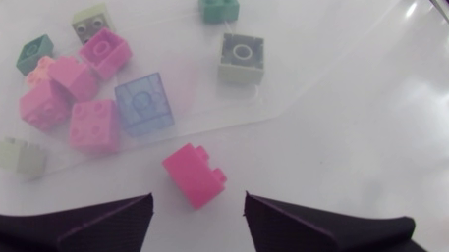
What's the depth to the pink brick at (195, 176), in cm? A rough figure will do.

11 cm

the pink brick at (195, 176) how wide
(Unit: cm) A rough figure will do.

2 cm

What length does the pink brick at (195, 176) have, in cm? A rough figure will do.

3 cm

